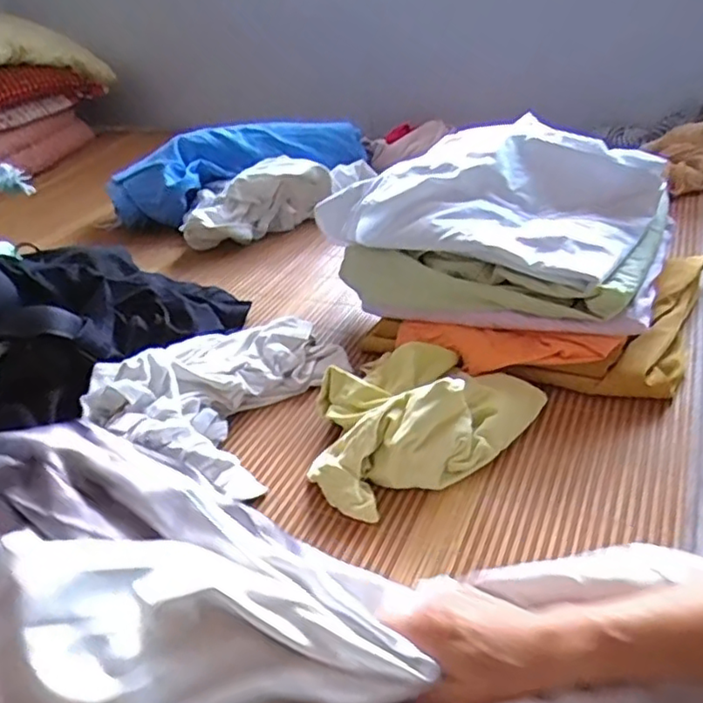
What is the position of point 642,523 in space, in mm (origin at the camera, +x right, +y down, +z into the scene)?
(228, 135, 496)

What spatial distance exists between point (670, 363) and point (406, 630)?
40.4 cm

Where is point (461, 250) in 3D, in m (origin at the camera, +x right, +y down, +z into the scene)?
(0.116, -0.106, 0.667)

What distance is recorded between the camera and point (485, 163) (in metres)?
0.724

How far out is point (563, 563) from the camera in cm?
41.5

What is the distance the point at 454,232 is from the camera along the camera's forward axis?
662 mm

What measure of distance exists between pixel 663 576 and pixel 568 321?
0.285 metres

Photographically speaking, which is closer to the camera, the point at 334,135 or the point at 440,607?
the point at 440,607

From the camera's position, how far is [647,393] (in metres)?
0.596

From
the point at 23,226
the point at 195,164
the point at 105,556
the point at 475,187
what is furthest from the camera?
the point at 23,226

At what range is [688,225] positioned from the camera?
1009 millimetres

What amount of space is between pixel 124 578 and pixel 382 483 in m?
0.232

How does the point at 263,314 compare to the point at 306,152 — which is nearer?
the point at 263,314

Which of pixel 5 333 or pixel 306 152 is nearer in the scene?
pixel 5 333

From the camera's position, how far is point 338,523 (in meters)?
0.534

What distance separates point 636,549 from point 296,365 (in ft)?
1.244

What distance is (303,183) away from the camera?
1066mm

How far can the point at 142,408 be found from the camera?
61.9cm

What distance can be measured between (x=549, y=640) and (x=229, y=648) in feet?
0.598

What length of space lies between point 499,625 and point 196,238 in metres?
0.822

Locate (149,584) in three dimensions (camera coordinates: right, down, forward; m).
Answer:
(-0.127, 0.147, 0.398)

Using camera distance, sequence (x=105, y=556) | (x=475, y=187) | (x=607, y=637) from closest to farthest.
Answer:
(x=607, y=637)
(x=105, y=556)
(x=475, y=187)

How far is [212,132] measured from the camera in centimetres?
115.8
